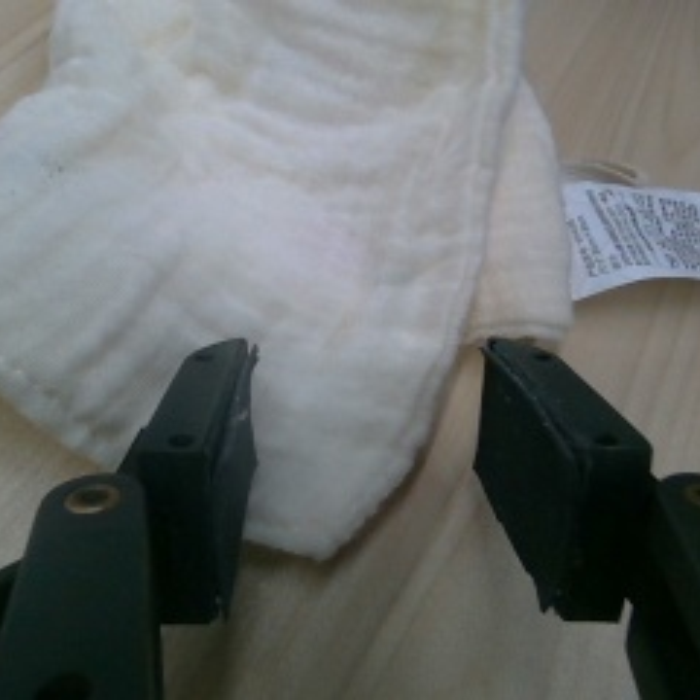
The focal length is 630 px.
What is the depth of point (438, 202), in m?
0.113
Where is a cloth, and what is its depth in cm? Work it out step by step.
Position in the image: (258, 182)
Edge pixels: (33, 96), (511, 335)
Size in the image = sqrt((511 - 33)^2 + (335 - 96)^2) = 534 px
Real size: about 9.3 cm
Distance = focal length * real size / size in the image = 630 * 9.3 / 534 = 11.0 cm
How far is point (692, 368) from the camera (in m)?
0.134
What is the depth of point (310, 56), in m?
0.134
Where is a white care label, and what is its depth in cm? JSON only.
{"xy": [651, 234], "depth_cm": 13.8}
